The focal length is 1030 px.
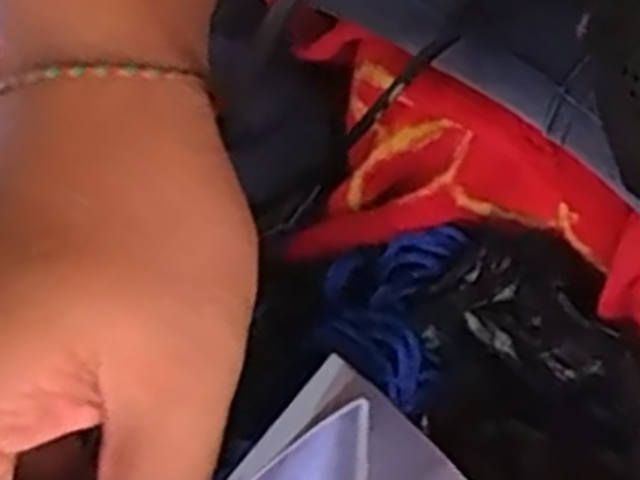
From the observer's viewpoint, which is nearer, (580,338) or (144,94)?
(144,94)

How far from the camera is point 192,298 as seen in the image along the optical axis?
0.238 meters

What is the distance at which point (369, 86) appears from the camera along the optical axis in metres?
0.527

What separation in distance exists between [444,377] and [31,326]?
1.224 feet

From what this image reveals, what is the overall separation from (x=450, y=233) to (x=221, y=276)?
0.322m

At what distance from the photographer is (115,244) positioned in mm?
230

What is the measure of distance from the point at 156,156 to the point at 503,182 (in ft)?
1.076

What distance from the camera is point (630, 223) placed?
0.475 m

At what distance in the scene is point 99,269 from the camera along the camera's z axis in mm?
227

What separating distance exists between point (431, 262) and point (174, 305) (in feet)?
1.114

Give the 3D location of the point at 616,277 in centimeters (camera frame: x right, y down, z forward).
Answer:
(14.1, 1.8, 48.1)

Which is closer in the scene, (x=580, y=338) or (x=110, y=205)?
(x=110, y=205)

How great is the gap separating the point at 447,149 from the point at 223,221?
0.322m

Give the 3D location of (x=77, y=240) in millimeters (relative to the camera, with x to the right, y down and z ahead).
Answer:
(-51, 0, 227)

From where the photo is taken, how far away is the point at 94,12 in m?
0.240

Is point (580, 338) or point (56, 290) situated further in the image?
point (580, 338)

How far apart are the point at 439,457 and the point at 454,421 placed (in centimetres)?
25.2

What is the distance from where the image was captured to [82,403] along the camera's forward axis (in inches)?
9.34

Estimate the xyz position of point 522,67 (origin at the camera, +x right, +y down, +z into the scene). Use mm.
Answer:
(76, -64, 374)

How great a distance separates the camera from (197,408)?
0.237m

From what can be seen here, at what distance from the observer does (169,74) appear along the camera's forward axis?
241 mm
